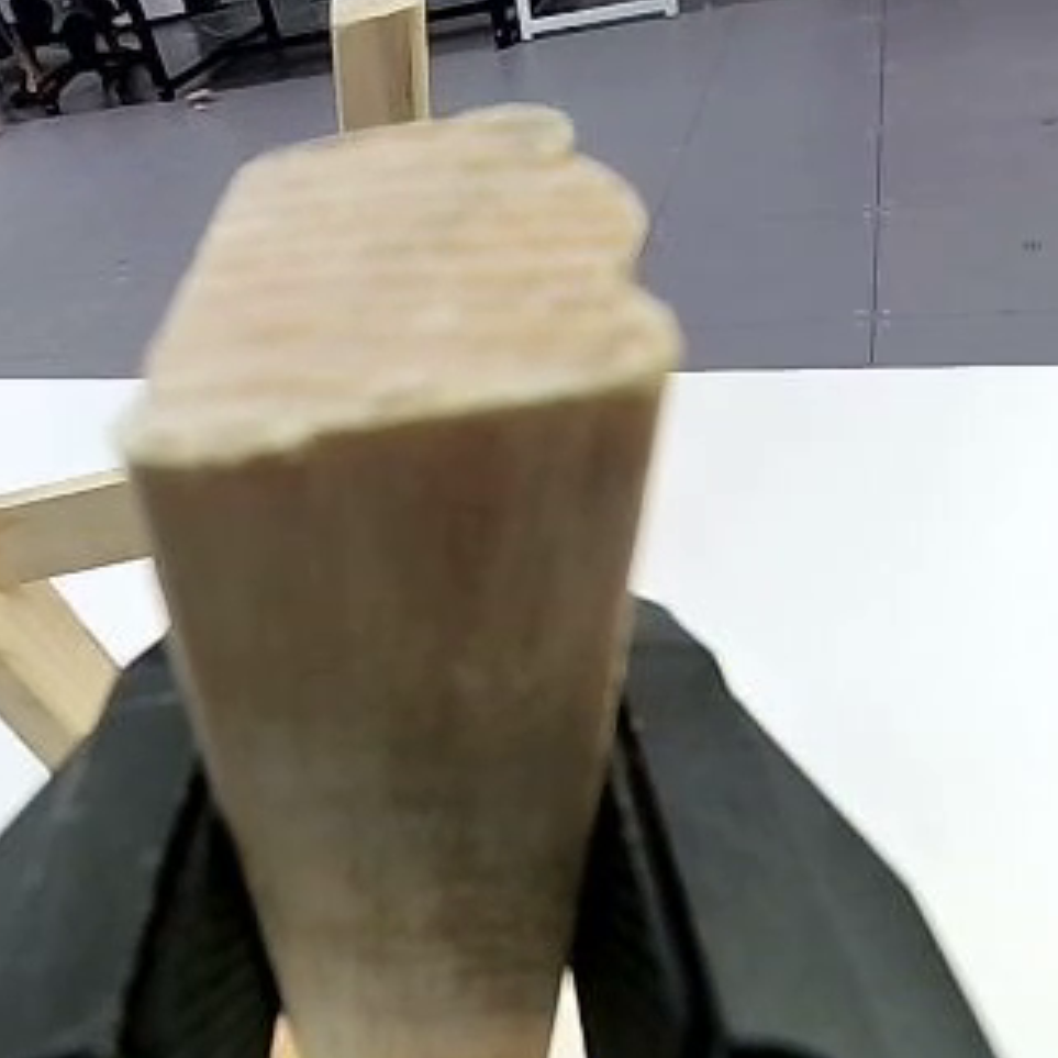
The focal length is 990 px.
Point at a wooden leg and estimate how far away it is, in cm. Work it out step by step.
Position in the image: (390, 456)
Endpoints: (173, 619), (618, 697)
Size in the image = √((618 - 173)² + (697 - 619)²) = 452 px
Actual size ≈ 2.6 cm
Depth = focal length · actual size / size in the image = 990 · 2.6 / 452 = 5.7 cm
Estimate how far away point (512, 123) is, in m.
0.072
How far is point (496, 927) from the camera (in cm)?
6.9
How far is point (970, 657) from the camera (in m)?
0.321
